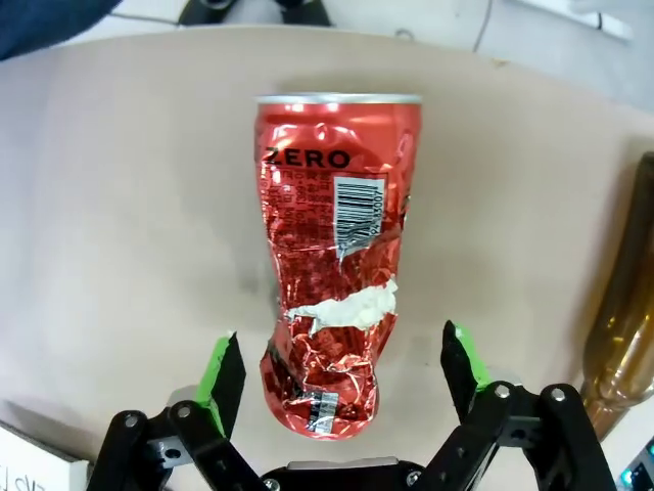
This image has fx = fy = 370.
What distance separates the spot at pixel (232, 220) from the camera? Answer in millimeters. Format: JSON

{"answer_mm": 152}

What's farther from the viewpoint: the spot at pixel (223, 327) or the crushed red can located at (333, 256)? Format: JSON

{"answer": "spot at pixel (223, 327)"}

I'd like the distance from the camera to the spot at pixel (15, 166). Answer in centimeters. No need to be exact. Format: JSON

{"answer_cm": 14}

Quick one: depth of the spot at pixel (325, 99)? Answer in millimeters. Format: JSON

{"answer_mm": 88}

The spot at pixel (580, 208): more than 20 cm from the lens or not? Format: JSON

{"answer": false}

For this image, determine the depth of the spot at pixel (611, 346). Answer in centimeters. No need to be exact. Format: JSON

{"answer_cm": 14}

